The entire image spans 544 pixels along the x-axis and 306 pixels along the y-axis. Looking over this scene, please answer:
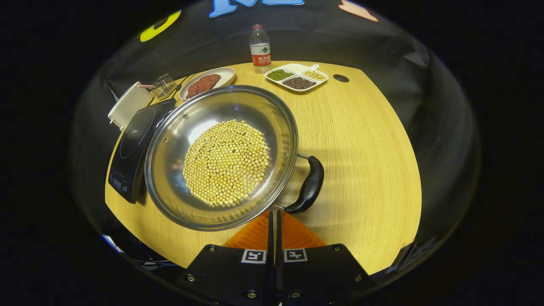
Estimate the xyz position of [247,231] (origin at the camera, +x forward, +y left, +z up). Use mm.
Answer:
(100, 21, -74)

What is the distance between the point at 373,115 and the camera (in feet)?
0.864

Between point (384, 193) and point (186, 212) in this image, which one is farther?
point (384, 193)

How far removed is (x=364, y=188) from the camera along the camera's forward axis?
0.192 m

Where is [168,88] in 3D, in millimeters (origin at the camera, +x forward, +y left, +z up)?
(389, 456, 338)

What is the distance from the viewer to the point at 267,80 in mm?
361

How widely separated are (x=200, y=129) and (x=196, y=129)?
1.1 centimetres

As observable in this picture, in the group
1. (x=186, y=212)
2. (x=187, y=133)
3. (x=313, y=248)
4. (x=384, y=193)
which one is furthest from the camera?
(x=187, y=133)

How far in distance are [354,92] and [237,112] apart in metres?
0.336

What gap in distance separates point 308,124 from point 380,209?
0.239m

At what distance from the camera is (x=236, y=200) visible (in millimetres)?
195

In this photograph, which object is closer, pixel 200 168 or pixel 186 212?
pixel 186 212

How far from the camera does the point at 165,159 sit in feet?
0.706

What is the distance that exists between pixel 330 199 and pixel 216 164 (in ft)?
0.667

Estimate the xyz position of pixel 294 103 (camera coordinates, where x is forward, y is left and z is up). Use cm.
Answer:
(29.9, -5.1, 14.2)

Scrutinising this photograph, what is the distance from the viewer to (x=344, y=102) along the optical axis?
28.9 cm

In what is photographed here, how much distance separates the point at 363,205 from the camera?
0.584 feet

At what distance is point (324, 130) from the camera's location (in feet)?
0.844

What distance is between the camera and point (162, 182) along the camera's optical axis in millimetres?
187

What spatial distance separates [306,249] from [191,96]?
48.7 centimetres

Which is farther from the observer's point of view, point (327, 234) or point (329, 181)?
point (329, 181)

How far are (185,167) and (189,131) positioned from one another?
8.7 centimetres

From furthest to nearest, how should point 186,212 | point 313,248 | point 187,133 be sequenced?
1. point 187,133
2. point 186,212
3. point 313,248
